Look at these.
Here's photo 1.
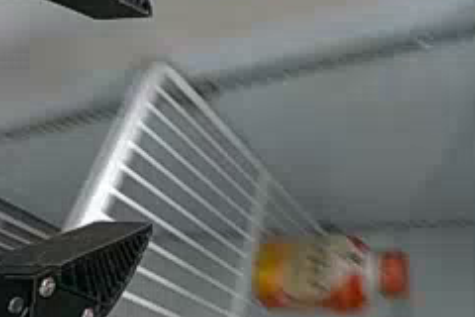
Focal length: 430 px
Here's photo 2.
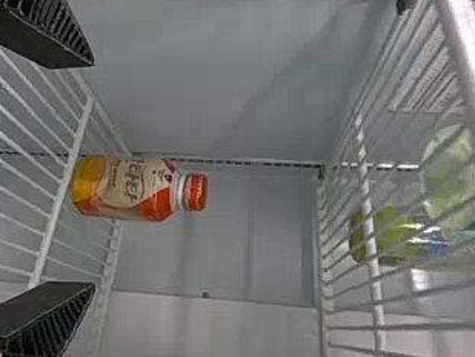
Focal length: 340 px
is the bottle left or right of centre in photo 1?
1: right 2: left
1
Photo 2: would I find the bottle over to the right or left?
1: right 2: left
2
